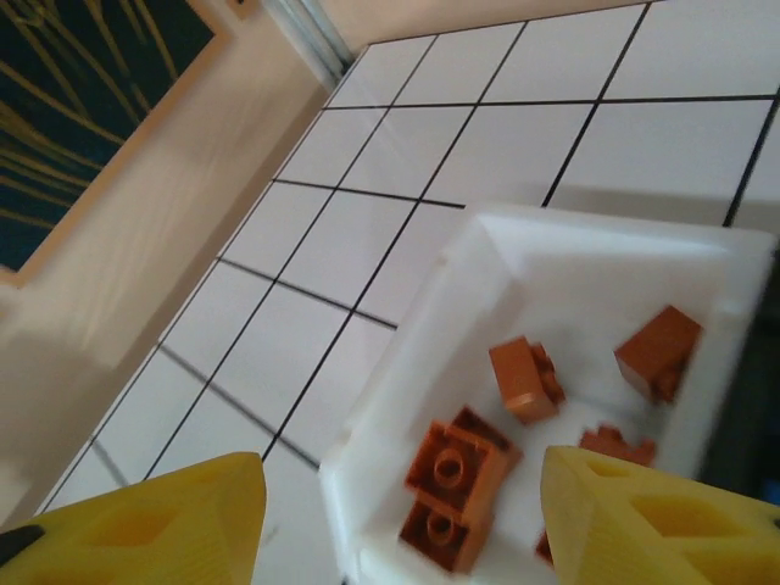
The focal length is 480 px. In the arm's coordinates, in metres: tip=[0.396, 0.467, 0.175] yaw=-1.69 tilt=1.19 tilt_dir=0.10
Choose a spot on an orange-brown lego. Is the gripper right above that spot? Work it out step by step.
Orange-brown lego: at (653, 358)
Going straight down, the gripper lands at: (580, 580)
Offset right in the picture ≈ 0.055 m
Offset up in the picture ≈ 0.072 m
Picture right, in the arm's axes = (cos(yaw), sin(yaw)) = (cos(-1.69), sin(-1.69)) = (-0.119, -0.993)
Picture up, in the arm's axes = (-sin(yaw), cos(yaw)) = (0.993, -0.119)
Move = offset right × picture right + offset up × picture up = 0.055 × (-0.119, -0.993) + 0.072 × (0.993, -0.119) = (0.065, -0.063) m
New position = tip + move = (0.396, 0.467) + (0.065, -0.063) = (0.461, 0.404) m
Distance to move = √(0.065² + (-0.063)²) = 0.091 m
Lined up (within 0.02 m)? 0.091 ≥ 0.02, so no
